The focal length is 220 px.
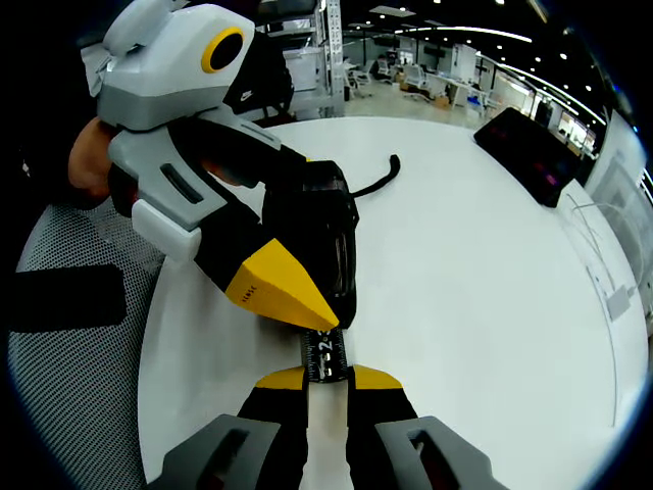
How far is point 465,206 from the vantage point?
21.2cm

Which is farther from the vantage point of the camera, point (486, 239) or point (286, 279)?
point (486, 239)

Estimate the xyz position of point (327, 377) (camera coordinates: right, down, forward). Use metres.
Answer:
(-0.001, 0.063, 0.104)

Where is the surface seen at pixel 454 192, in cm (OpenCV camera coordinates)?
(15.6, -8.3, 22.7)

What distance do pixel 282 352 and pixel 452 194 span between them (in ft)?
0.814

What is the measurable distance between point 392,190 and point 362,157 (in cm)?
8.3

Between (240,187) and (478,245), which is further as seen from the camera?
(240,187)

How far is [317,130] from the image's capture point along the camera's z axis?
0.355 metres

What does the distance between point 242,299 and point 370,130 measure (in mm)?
380

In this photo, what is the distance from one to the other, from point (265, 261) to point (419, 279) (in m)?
0.130

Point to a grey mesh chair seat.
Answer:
[71,357]

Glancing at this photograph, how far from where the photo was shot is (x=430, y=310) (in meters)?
0.148

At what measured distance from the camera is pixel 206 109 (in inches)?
4.12

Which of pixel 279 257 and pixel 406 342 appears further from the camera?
pixel 406 342

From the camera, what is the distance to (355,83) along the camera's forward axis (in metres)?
2.956

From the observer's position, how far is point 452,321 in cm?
14.1

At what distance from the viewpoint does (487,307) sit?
0.468 feet

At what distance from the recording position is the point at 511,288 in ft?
0.490
